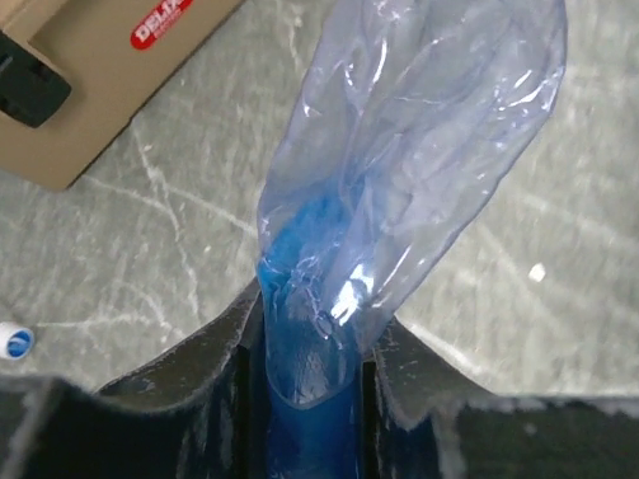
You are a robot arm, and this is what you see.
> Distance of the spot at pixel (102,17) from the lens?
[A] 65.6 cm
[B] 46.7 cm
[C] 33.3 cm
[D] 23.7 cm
B
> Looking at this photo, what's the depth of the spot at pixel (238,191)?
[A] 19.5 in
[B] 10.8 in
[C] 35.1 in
A
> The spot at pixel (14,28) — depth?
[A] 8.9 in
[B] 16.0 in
B
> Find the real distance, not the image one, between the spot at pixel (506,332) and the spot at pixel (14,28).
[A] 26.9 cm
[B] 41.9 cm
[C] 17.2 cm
B
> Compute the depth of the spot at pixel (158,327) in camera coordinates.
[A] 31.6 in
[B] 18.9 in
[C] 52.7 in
B
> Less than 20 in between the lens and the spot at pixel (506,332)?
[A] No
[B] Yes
B
